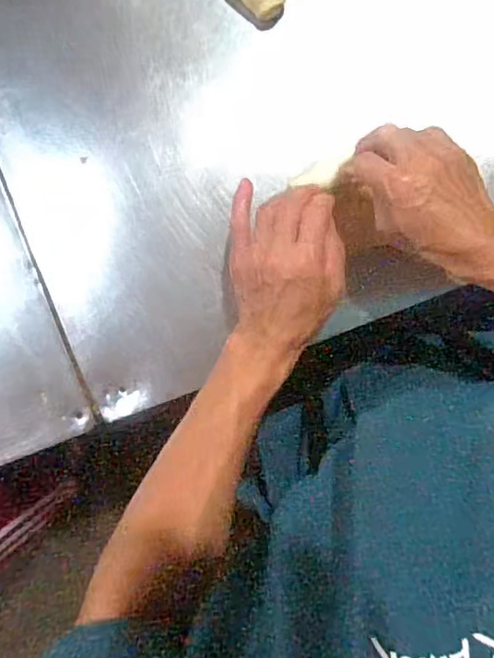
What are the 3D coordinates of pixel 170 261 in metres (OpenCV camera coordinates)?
(-0.075, -0.067, 0.513)

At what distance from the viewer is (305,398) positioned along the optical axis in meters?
0.436

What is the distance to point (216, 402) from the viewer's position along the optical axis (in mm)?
405

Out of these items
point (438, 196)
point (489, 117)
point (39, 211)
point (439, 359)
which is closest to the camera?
point (438, 196)

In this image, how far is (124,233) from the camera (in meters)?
0.518

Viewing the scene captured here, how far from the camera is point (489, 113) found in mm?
458

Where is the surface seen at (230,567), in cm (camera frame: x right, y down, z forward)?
(-1.1, 15.4, 36.5)

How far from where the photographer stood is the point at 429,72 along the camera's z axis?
1.497 ft

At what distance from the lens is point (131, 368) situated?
53.5 cm

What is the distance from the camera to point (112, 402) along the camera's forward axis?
536 millimetres

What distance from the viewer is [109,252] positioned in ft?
1.714

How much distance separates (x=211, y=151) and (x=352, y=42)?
16.2cm

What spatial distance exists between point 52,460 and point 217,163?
77.9 centimetres

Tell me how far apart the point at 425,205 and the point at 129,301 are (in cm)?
30.1

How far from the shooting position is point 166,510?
38.4 cm

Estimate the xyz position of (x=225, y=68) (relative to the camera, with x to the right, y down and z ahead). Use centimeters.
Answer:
(-2.1, -24.8, 48.1)

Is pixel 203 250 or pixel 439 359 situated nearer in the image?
pixel 439 359

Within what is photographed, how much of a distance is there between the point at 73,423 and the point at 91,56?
36.6cm

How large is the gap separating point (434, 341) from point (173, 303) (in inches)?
9.59

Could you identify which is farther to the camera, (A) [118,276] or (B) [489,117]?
(A) [118,276]

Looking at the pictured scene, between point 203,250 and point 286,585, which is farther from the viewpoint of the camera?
point 203,250

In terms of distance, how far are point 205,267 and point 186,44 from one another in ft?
0.707

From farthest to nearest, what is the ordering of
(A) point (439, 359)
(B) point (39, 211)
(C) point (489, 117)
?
1. (B) point (39, 211)
2. (C) point (489, 117)
3. (A) point (439, 359)
